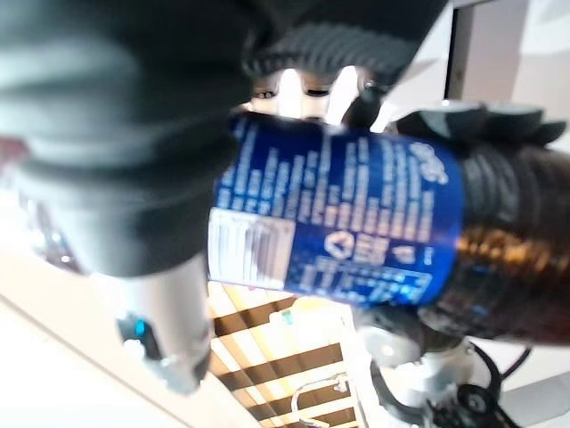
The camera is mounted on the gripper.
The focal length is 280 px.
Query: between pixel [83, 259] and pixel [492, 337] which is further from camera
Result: pixel [492, 337]
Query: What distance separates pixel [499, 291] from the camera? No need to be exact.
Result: around 8 centimetres
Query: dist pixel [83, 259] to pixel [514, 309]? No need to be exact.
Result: around 12 centimetres
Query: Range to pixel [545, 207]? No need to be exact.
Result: around 8 centimetres
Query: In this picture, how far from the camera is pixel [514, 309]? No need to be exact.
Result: around 8 centimetres
